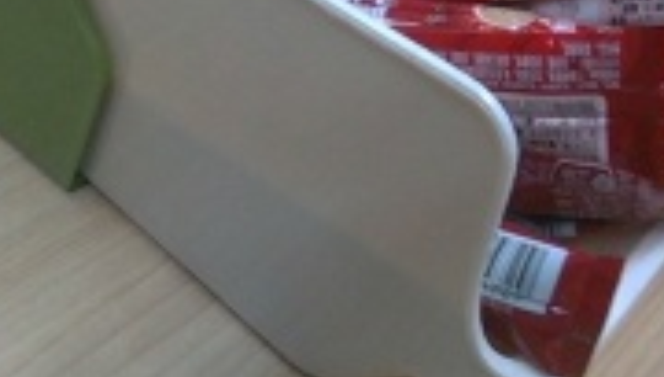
<question>I need to know: is the spot at pixel (525, 290) nearer the camera than the spot at pixel (23, 86) is? Reply YES or NO.</question>
<answer>YES.</answer>
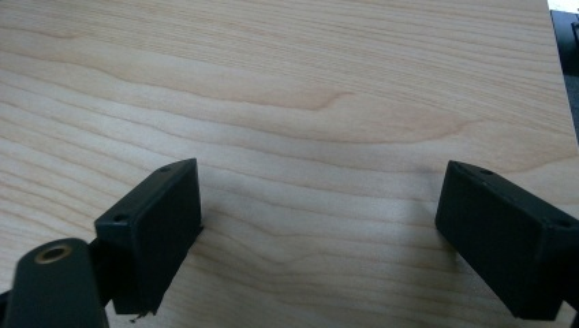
<question>I need to know: is the spot at pixel (56, 192) nearer the camera than the spot at pixel (540, 308) is? Reply YES or NO.</question>
<answer>NO.</answer>
